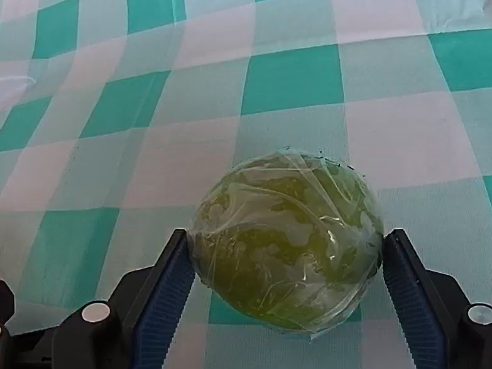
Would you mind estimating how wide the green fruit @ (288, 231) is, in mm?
54 mm

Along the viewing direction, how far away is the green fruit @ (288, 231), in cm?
9.6 cm

